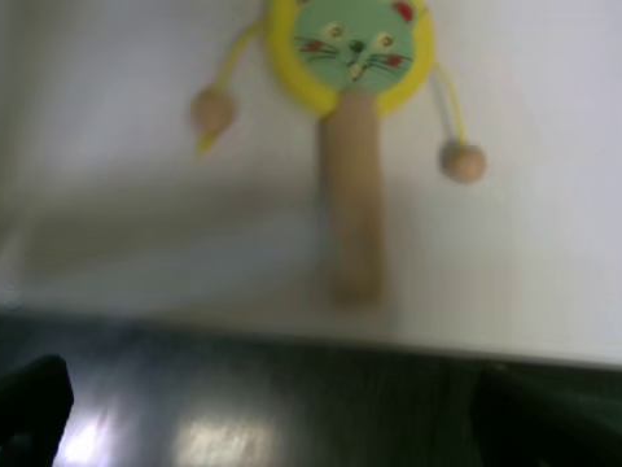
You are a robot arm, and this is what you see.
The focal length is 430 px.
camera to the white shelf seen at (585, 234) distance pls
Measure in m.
The scene depth at the white shelf seen at (585, 234) is 0.265 meters.
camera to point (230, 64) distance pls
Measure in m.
Looking through the camera, point (230, 64) is about 0.211 meters away.
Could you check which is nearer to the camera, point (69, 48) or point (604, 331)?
Measured from the camera, the closer of point (69, 48) and point (604, 331) is point (69, 48).
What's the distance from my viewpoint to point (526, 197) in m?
From the lens, point (526, 197) is about 0.254 meters away.
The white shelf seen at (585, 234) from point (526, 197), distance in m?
A straight line from the white shelf seen at (585, 234) to point (526, 197) would be 0.045 meters long.
